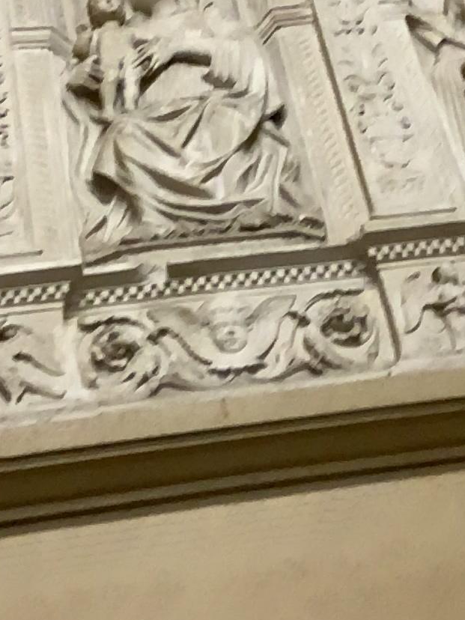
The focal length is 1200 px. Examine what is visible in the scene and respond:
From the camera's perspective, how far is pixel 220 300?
210cm

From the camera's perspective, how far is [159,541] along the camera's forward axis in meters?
1.85

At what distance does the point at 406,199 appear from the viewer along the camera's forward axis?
7.46 ft

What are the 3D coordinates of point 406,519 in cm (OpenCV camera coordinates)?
(27, 32, 190)

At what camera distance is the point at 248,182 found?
226 cm

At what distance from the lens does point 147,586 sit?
1.81 m

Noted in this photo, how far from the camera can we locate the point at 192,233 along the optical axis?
218 cm

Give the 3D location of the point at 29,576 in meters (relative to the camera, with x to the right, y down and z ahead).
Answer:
(-0.30, 0.39, 1.80)

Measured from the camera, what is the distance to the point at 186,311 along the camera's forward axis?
2.08 m

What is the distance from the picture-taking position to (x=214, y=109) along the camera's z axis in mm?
2346

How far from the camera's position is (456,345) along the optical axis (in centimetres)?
206
